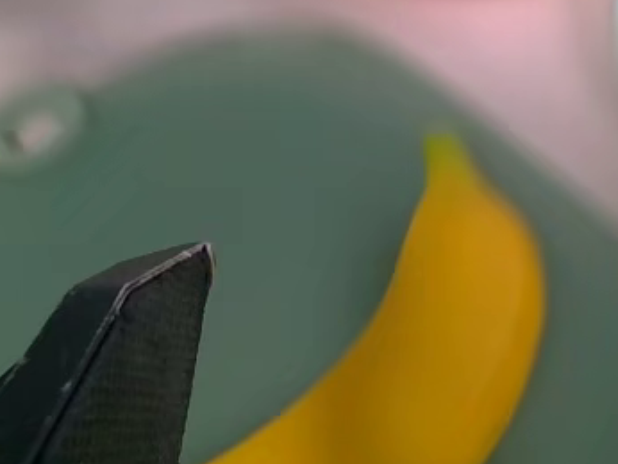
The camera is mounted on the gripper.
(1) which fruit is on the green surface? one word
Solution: Banana
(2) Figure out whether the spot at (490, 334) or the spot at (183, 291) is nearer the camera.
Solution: That would be the spot at (183, 291).
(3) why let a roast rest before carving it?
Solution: Resting lets the juices settle so the meat stays moist when cut.
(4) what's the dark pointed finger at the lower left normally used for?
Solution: It is used to grip and pick up objects.
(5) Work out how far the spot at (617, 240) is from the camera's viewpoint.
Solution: Approximately 0.182 meters.
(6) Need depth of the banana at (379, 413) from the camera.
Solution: Roughly 0.149 meters from the viewpoint.
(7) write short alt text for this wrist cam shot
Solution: A blurry yellow banana lies on a green surface with a dark gripper finger at the lower left.
